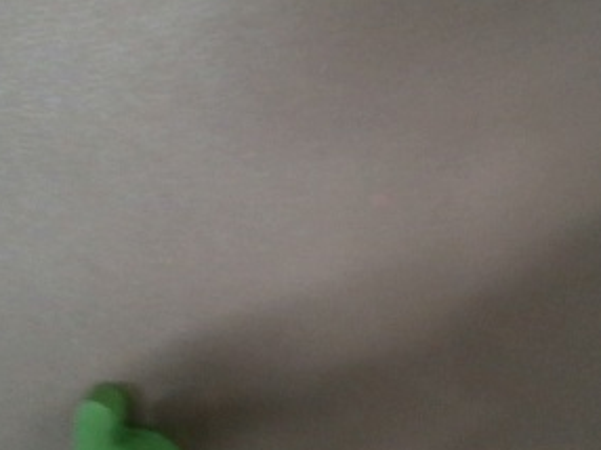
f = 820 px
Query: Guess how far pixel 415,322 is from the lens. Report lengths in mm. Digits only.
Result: 164
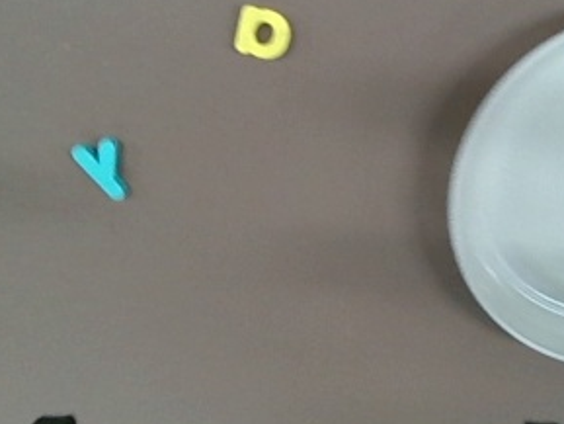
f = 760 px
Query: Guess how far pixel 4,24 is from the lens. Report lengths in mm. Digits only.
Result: 394
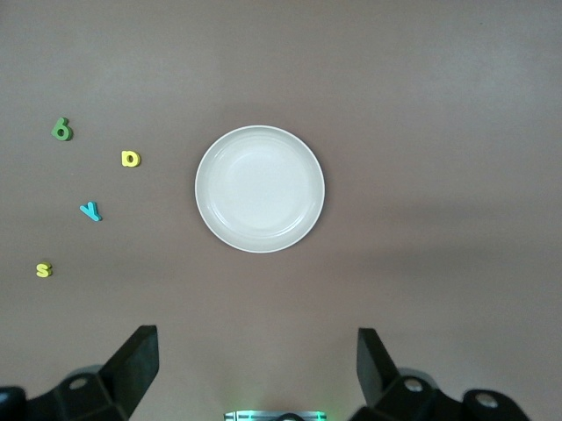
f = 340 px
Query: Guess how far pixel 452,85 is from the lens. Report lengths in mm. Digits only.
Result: 504
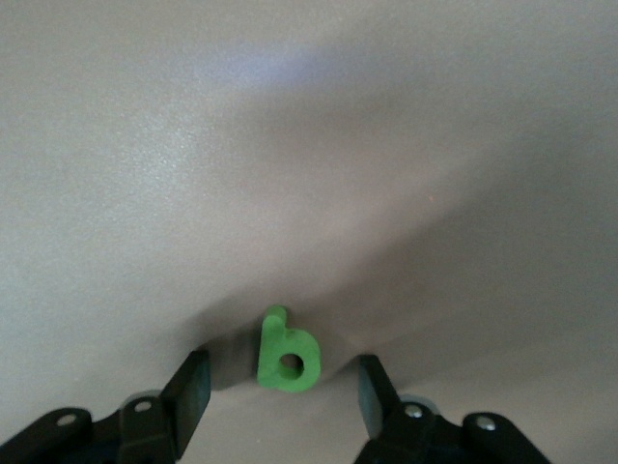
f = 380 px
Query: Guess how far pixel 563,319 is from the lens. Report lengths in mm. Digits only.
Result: 143
